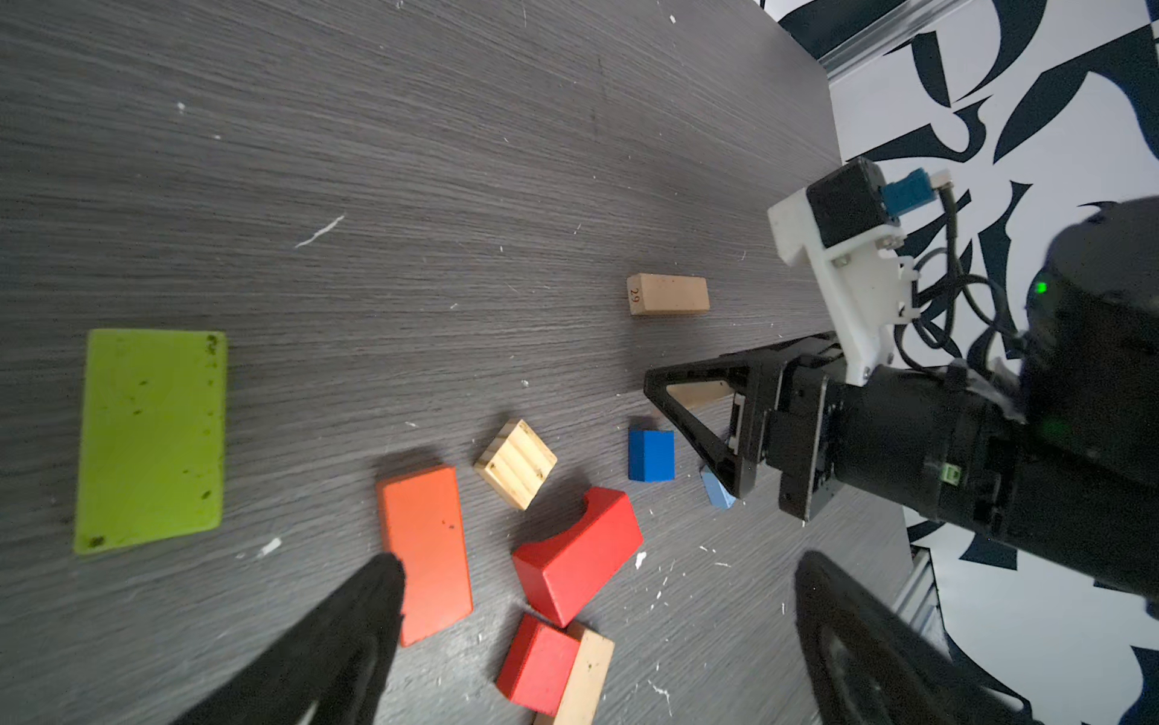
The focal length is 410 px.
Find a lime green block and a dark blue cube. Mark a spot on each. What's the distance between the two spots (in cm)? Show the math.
Lime green block: pixel (154, 373), depth: about 12.6 cm
Dark blue cube: pixel (649, 444), depth: about 25.7 cm
Offset in the image plane: about 18.0 cm
Depth offset = 25.7 - 12.6 = 13.1 cm
Total distance = sqrt(offset in the image plane^2 + depth offset^2) = sqrt(18.0^2 + 13.1^2) = 22.3 cm
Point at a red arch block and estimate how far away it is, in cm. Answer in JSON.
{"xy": [565, 567], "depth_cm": 19.1}
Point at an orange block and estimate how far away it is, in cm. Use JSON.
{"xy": [420, 515], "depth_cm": 16.7}
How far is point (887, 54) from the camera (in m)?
0.621
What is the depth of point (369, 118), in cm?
19.0
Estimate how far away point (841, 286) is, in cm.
18.0
